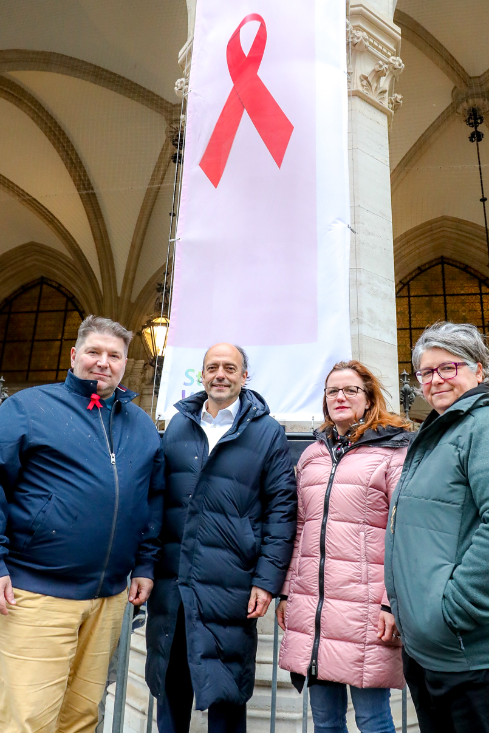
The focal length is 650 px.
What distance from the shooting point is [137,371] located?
456 inches

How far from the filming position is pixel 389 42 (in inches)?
182

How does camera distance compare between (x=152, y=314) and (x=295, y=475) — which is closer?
(x=295, y=475)

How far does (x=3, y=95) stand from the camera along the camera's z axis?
10.4 metres

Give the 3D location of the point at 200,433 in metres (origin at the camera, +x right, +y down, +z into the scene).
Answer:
(-0.15, 0.23, 2.24)

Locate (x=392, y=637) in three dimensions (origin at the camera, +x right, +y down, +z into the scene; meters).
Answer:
(0.42, 0.78, 1.84)

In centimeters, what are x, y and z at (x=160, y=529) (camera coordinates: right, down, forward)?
(-28, 55, 221)

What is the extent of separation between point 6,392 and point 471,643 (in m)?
12.4

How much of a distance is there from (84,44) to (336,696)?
9.39m

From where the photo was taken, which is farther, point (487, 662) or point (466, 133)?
point (466, 133)

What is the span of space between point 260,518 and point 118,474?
524 millimetres

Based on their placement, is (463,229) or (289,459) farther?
(463,229)

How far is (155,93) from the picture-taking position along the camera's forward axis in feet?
32.2

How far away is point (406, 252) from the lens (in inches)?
476

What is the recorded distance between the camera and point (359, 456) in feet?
6.77

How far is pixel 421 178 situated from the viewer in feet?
36.3

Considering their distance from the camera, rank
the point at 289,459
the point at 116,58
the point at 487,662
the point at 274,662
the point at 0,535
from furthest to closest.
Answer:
the point at 116,58
the point at 274,662
the point at 289,459
the point at 0,535
the point at 487,662

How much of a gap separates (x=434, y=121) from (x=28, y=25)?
599cm

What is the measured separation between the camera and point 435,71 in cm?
945

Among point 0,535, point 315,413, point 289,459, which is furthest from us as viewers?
point 315,413

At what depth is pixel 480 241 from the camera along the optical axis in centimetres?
1193

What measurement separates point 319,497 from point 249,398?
413 millimetres

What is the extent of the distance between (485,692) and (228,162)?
321 cm
